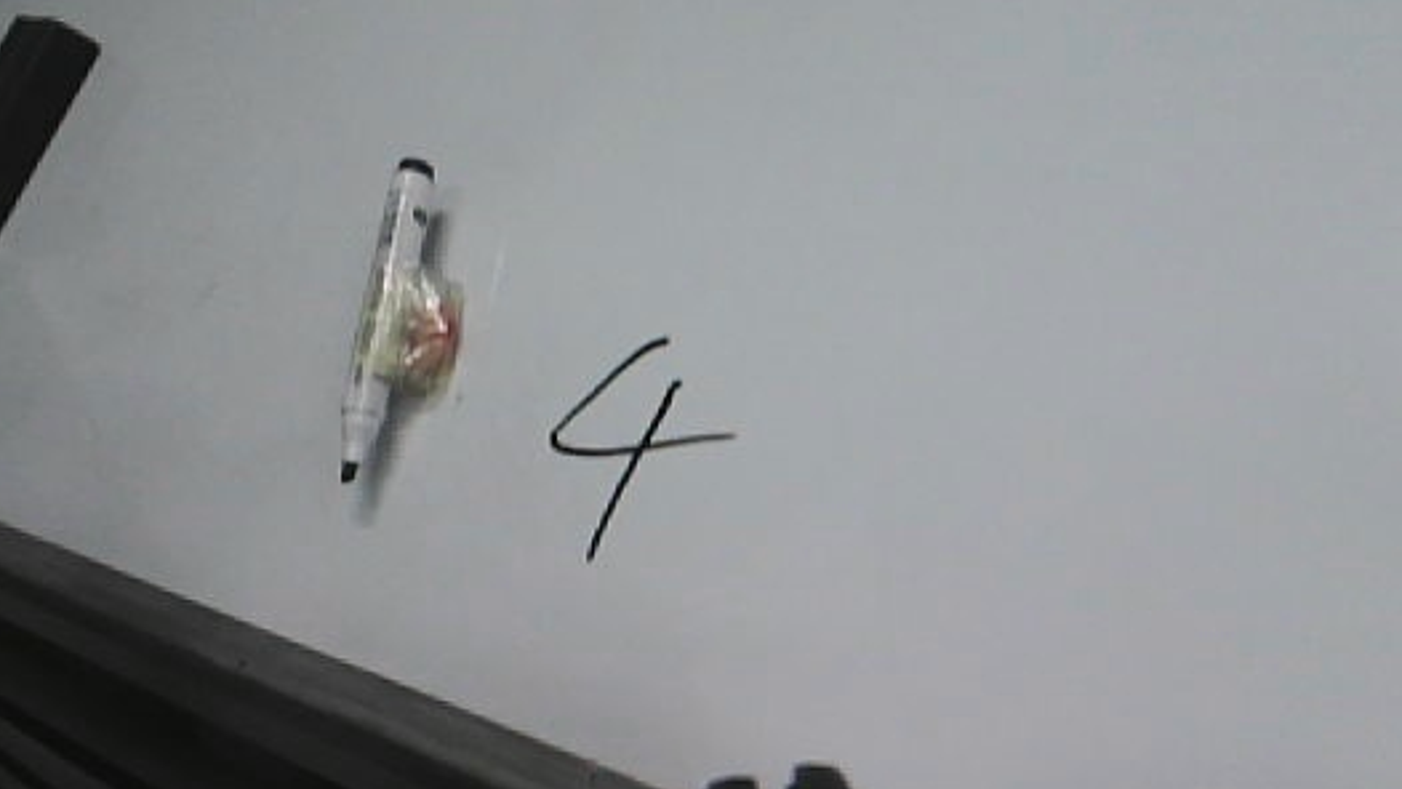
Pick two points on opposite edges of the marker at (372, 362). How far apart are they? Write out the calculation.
True size ≈ 12.6 cm
Endpoints: (346, 482), (418, 162)
Apparent size = √((418 − 346)² + (482 − 162)²) = 328 px
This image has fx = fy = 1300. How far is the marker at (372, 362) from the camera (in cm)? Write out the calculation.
Depth = focal length × true size / apparent size = 1300 × 12.6 / 328 = 49.9 cm
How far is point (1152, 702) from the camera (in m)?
0.310
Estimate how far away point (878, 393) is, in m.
0.381
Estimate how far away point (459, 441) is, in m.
0.467
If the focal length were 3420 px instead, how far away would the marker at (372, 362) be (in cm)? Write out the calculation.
Depth = focal length × true size / apparent size = 3420 × 12.6 / 328 = 131.4 cm
